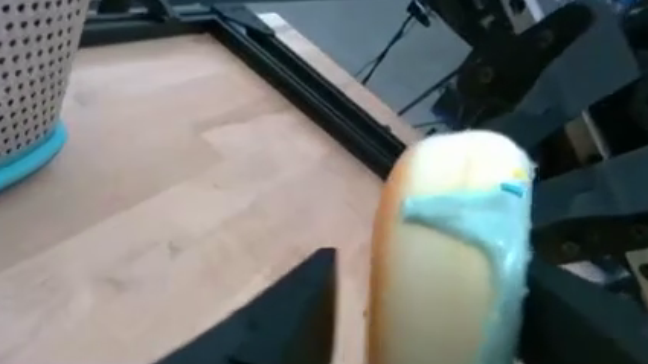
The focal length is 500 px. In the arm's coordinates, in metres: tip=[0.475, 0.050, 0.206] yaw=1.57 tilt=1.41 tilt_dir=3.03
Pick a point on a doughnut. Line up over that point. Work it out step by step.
Doughnut: at (453, 273)
Spot straight below the gripper: below the picture
Error right in the picture: about -0.008 m
Error up in the picture: about -0.024 m, ignoring height (the point only appears above the landing spot because of the viewpoint)
Picture right, in the arm's axes = (cos(yaw), sin(yaw)) = (cos(1.57), sin(1.57)) = (0.001, 1.000)
Picture up, in the arm's axes = (-sin(yaw), cos(yaw)) = (-1.000, 0.001)
Move = error right * picture right + error up * picture up = -0.008 * (0.001, 1.000) + (-0.024) * (-1.000, 0.001) = (0.024, -0.008) m
Target = tip + move = (0.475, 0.050) + (0.024, -0.008) = (0.499, 0.042) m
Length of the move = sqrt(0.024^2 + (-0.008)^2) = 0.025 m
Lined up to begin with (within 0.02 m)? 0.025 >= 0.02, so no
